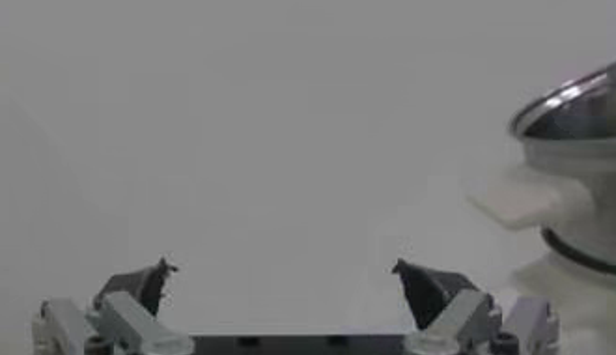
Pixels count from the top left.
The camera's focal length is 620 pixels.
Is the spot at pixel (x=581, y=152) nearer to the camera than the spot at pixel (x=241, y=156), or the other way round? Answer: the spot at pixel (x=581, y=152)
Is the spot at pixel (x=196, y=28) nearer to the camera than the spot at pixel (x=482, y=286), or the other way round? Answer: the spot at pixel (x=196, y=28)
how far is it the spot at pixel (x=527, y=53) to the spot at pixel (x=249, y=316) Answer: about 40.7 centimeters
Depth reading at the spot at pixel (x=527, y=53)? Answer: about 66.6 centimeters
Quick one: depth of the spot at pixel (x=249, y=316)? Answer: about 66.6 centimeters
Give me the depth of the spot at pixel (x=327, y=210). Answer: about 65.9 centimeters
